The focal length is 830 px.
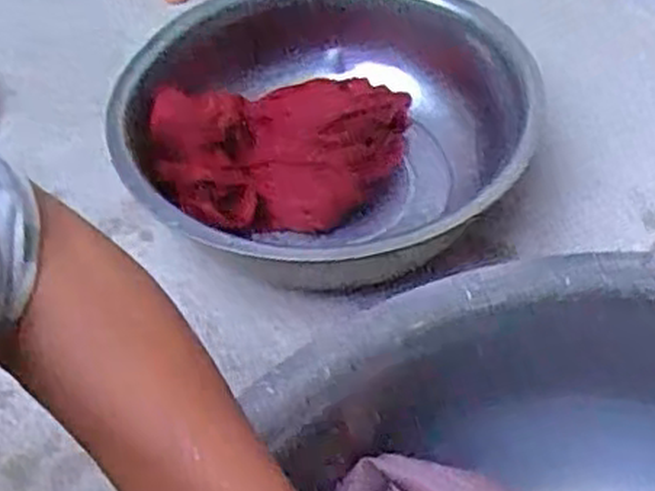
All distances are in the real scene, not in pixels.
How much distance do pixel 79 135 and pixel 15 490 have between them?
451 millimetres

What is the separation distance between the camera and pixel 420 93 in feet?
2.676

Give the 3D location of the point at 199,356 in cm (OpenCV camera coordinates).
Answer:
(-5.4, 4.7, 35.2)

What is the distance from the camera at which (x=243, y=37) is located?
34.38 inches

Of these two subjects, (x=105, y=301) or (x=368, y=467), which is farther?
(x=368, y=467)

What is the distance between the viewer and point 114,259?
1.194 feet

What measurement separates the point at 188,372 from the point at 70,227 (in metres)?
0.084

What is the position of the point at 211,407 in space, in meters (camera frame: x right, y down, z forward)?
(-0.048, 0.066, 0.339)

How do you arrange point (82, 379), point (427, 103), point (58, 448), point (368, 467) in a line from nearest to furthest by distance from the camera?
point (82, 379), point (368, 467), point (58, 448), point (427, 103)

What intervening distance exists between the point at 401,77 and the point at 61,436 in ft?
1.506

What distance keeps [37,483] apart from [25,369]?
0.334m

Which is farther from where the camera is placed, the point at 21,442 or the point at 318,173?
the point at 318,173

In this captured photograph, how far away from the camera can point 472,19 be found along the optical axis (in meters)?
0.793

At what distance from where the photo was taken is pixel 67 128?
3.130 feet

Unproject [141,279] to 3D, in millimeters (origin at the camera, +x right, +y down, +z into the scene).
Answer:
(-81, 15, 362)

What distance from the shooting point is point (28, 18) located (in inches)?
44.57

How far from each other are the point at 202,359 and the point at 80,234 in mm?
77

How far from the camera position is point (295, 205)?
0.763 meters

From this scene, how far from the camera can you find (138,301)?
35.1cm

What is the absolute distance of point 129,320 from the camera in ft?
1.123

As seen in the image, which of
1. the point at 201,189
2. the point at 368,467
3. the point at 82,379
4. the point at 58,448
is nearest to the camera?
the point at 82,379

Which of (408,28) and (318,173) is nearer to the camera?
(318,173)

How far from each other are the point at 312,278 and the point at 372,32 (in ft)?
1.017
